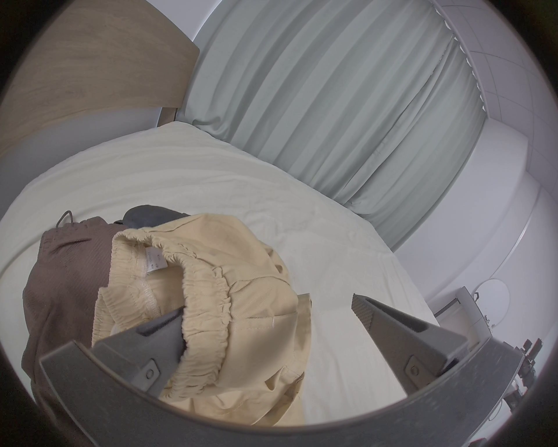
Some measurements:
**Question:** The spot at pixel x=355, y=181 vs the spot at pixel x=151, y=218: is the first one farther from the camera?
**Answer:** yes

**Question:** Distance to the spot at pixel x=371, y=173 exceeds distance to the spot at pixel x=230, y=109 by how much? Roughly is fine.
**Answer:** approx. 328 millimeters

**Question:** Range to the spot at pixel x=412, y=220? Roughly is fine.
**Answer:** approx. 1522 millimeters

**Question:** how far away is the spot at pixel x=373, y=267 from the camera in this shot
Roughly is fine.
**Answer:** approx. 621 millimeters

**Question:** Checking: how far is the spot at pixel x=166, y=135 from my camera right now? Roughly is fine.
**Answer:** approx. 500 millimeters

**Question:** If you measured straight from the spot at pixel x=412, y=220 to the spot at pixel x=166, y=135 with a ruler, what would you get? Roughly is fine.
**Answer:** approx. 2430 millimeters

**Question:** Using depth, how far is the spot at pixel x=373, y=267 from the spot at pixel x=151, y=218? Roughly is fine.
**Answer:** approx. 799 millimeters

